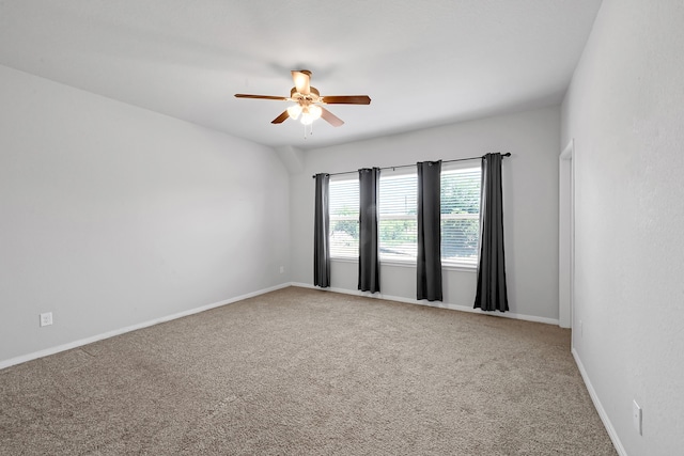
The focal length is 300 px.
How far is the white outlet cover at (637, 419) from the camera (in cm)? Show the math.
Opposite edges: (636, 402), (639, 434)
Physical span: about 14.7 cm
Span in pixels = sqrt((639 - 636)^2 + (434 - 402)^2) = 32 px
Depth = focal length * physical span / span in pixels = 300 * 14.7 / 32 = 137.8 cm
